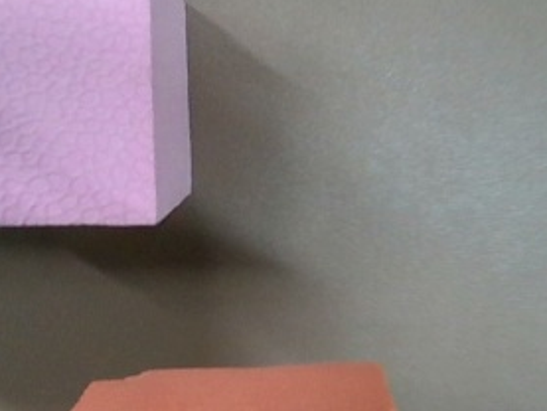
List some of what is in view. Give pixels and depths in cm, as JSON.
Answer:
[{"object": "mauve-pink block", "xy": [36, 97], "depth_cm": 17.9}]

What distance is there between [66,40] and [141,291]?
96 millimetres

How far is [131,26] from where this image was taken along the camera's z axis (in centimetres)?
17.6

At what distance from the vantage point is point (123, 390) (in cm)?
14.9

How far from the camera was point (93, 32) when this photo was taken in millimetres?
176

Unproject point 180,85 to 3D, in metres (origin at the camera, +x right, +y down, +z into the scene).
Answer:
(-0.026, -0.034, 0.220)

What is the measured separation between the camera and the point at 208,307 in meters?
0.25

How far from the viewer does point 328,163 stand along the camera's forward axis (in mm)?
240

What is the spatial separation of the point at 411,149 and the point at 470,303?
5.4 centimetres

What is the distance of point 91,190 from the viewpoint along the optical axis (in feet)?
0.60

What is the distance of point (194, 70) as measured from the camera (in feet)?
0.78

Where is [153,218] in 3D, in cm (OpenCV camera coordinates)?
(-2.8, 0.3, 18.2)

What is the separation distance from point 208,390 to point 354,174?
0.361 feet

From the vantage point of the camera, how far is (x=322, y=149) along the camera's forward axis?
9.44 inches

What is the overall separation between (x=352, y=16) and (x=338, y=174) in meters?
0.05
